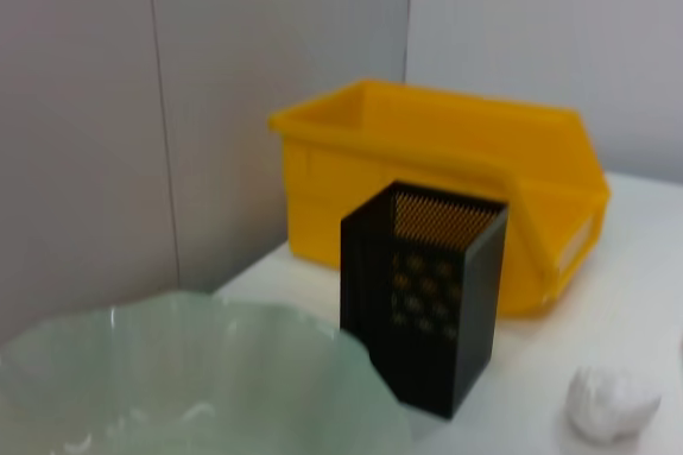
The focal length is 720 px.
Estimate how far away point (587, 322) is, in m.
0.489
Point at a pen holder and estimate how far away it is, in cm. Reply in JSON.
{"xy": [422, 250], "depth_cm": 36.2}
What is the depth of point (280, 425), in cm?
38.0
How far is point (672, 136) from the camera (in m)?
0.756
